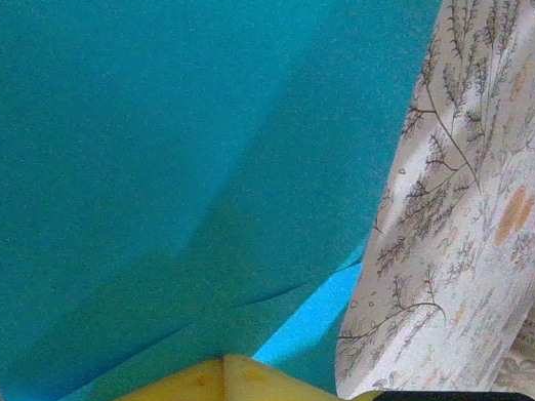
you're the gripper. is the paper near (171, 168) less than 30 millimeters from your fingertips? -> no
